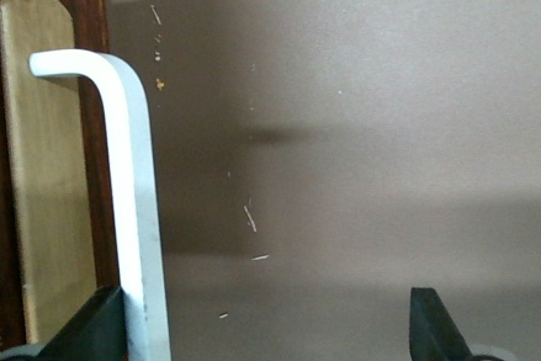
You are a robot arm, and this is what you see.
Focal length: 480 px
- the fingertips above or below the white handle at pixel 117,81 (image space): below
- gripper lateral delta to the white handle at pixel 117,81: left by 4.3cm
